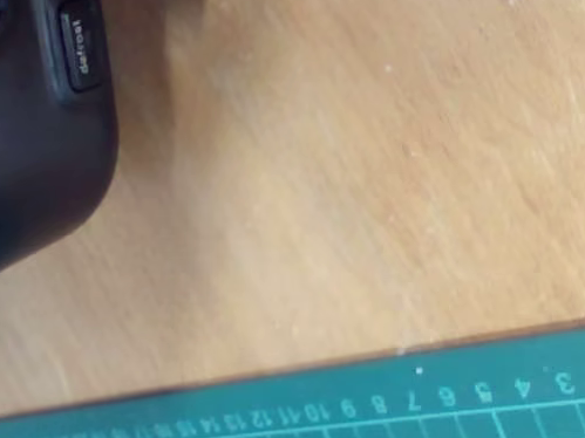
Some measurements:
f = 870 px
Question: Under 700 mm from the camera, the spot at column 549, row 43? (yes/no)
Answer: yes

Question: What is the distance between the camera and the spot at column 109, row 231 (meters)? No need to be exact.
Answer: Maybe 0.40 m.

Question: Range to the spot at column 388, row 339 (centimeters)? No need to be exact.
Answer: About 35 cm.

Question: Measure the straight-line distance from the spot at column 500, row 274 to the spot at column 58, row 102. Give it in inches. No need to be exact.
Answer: Straight line: 7 in.

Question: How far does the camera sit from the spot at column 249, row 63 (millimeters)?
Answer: Somewhere near 336 mm.

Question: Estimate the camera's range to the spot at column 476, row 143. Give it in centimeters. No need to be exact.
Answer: Roughly 31 cm from the viewpoint.

